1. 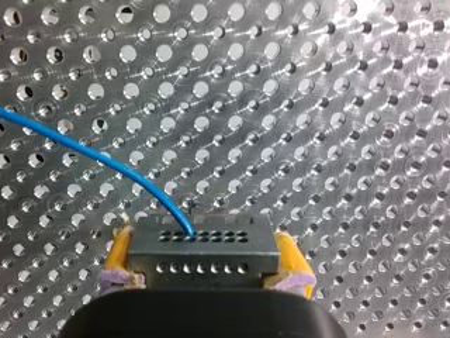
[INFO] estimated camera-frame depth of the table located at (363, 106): 25.4 centimetres
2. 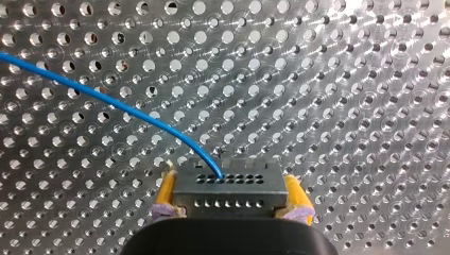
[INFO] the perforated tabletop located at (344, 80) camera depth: 24.9 centimetres
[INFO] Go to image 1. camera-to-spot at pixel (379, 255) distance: 28.8 centimetres
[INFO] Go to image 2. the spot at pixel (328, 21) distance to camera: 23.4 centimetres
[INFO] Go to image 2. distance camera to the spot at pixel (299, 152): 26.9 centimetres
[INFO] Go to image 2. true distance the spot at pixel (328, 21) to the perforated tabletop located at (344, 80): 4.6 centimetres
